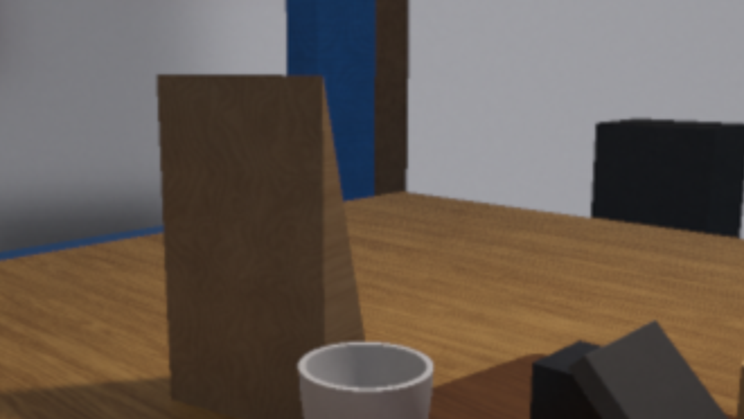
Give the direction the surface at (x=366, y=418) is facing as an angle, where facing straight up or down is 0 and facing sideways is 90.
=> 84 deg
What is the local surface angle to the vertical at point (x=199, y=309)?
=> 0 deg
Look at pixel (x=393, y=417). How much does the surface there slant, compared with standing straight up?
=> 6 deg
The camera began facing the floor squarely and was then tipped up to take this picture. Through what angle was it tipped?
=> 80 deg
